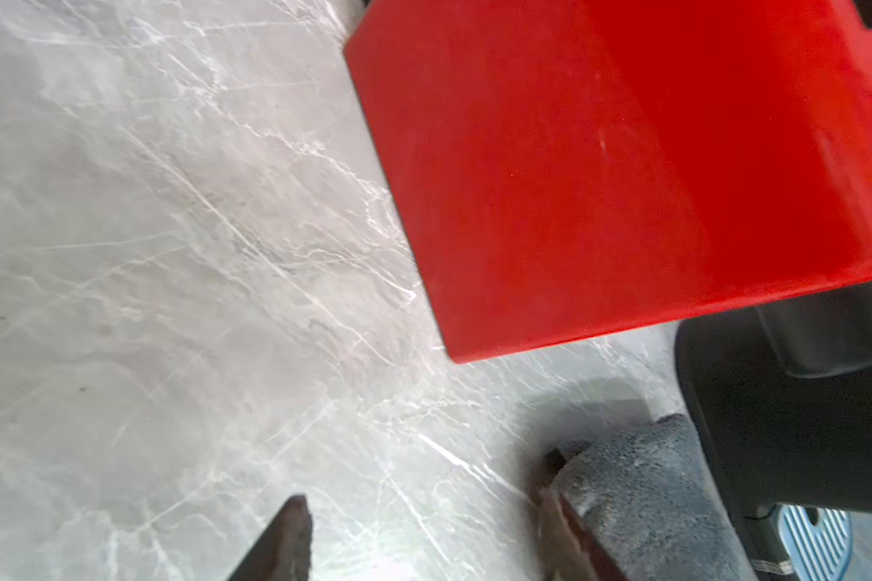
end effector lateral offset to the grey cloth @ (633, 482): right 10.0cm
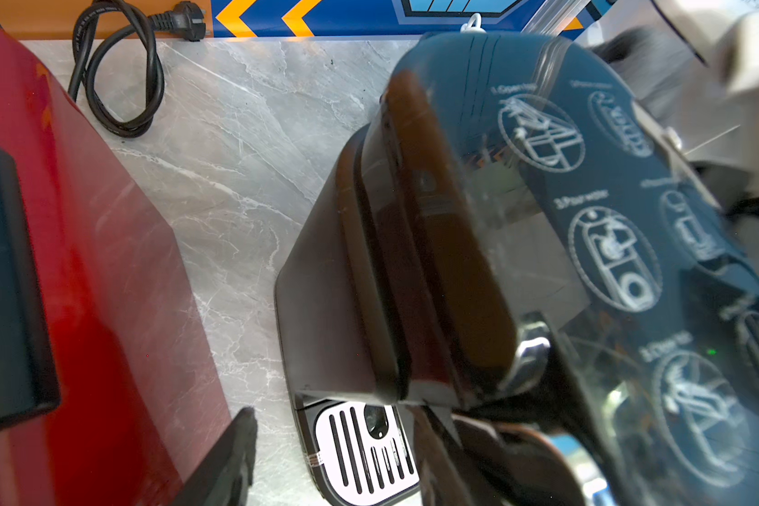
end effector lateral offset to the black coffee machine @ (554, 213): right 5.2cm
